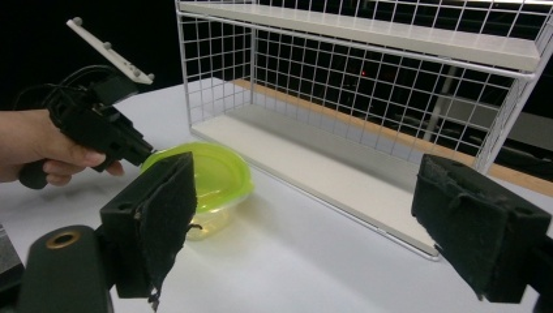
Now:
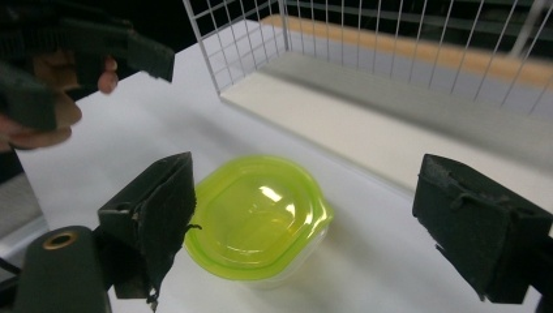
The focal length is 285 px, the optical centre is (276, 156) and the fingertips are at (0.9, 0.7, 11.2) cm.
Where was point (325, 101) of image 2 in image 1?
[282, 142]
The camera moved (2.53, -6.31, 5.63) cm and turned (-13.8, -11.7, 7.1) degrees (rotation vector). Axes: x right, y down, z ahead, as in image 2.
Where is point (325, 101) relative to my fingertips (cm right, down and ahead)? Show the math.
In image 1: (282, 142)
Lens distortion: small
Corrected for the turn = (282, 142) rotated by (13.8, 11.7, -7.1) degrees = (337, 65)
Shift in y = 65 - 101 = -36 px
Pixels from centre = 65 - 156 = -91 px
Depth = (focal length × move down - pixels from centre × move ahead) / shift = (285 × (-6.31) - (-91) × 5.63) / (-36) = (-1798.35 - (-512.33)) / (-36) = -1286.02 / (-36) = 35.7 cm
Right of the camera = (x - centre x) × depth / focal length = (325 - 276) × 35.7 / 285 = 6.1 cm
Down from the camera = (y - centre y) × depth / focal length = (101 - 156) × 35.7 / 285 = -6.9 cm
From the fingertips = (right, down, depth) - fingertips = (6.1, -6.9, 35.7) - (0.9, 0.7, 11.2) = (5.2, -7.6, 24.5) cm
Between the fingers? no
